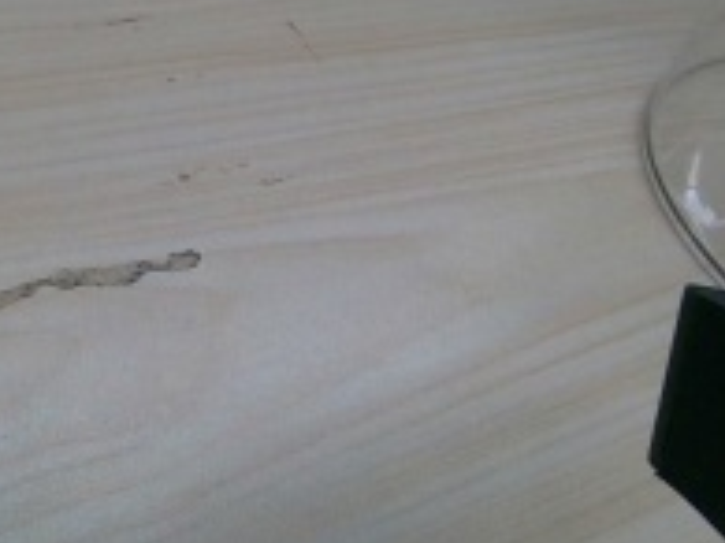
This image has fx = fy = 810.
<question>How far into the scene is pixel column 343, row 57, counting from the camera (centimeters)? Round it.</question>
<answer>22 cm from the camera.</answer>
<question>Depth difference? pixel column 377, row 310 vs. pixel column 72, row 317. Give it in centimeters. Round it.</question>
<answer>My estimate is 2 cm.</answer>
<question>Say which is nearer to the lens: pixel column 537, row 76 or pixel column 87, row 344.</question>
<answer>Pixel column 87, row 344 is nearer the lens.</answer>
